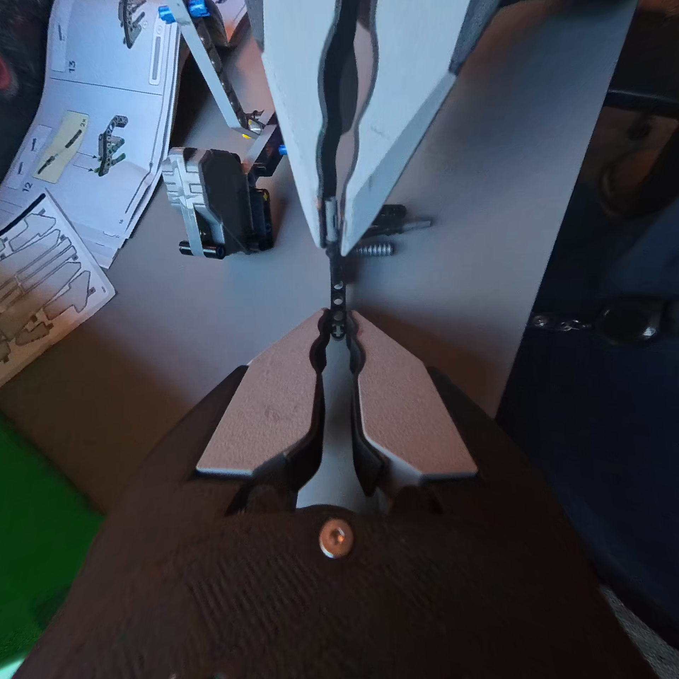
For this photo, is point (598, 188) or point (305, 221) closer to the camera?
Point (305, 221).
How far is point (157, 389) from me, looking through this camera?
160 mm.
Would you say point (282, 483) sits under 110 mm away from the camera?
Yes.
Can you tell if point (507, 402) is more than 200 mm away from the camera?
Yes.
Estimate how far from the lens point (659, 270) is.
171 mm.
